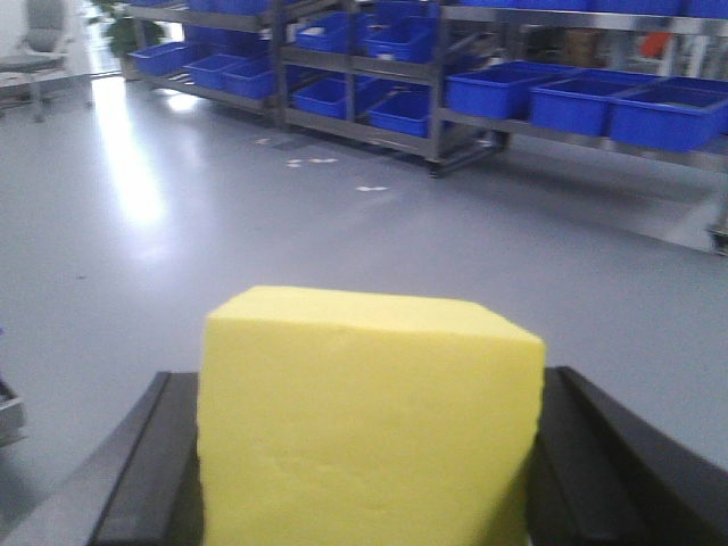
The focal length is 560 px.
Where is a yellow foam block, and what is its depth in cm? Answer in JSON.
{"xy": [366, 422], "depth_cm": 8.9}
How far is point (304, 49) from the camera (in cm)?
336.9
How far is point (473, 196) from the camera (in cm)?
270.5
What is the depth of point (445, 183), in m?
2.842
